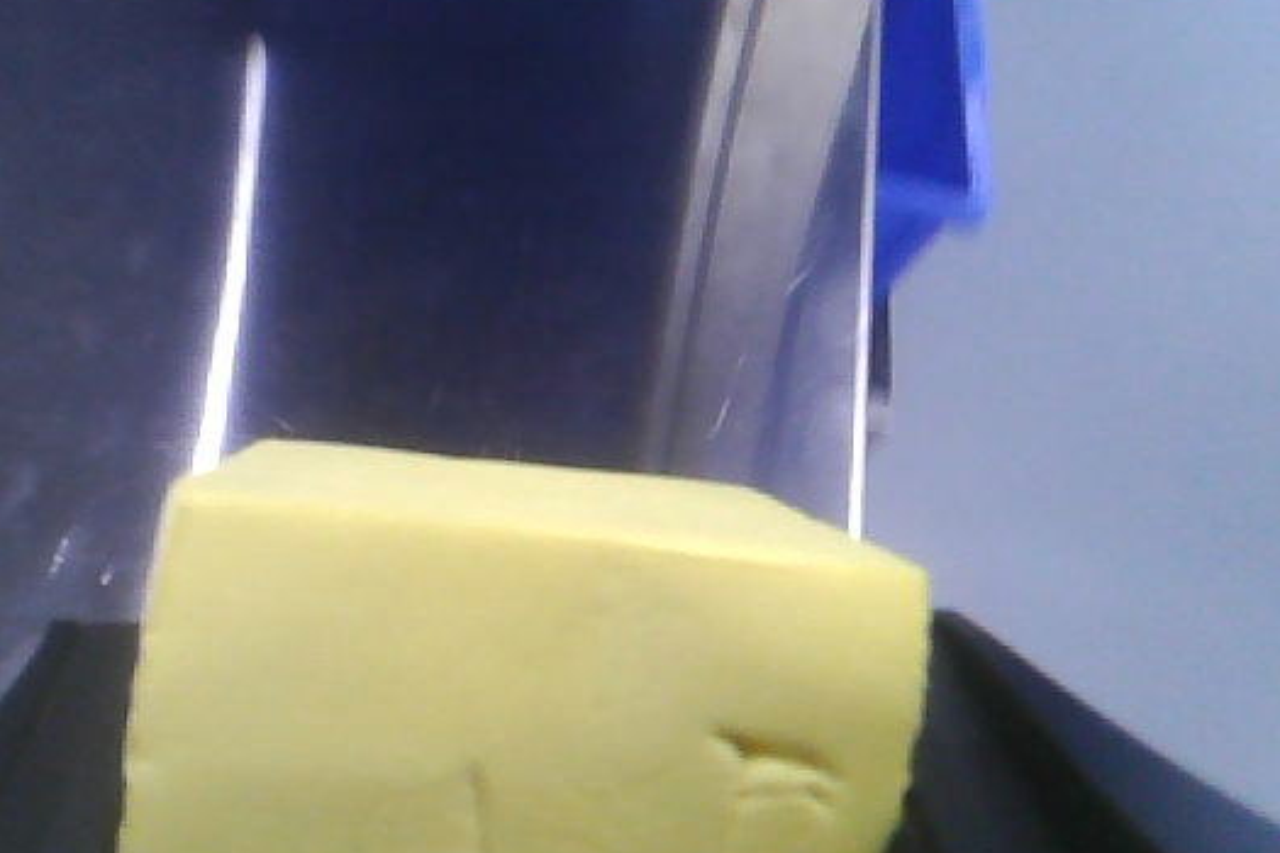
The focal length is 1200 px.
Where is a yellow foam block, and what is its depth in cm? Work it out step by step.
Location: (491, 729)
Opposite edges: (133, 712), (906, 772)
Size in pixels = sqrt((906 - 133)**2 + (772 - 712)**2) = 775 px
Real size ~ 5.3 cm
Distance from the camera = focal length * real size / size in pixels = 1200 * 5.3 / 775 = 8.2 cm
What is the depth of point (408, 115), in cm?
35.8
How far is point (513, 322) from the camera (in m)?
0.320
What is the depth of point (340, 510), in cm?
8.1
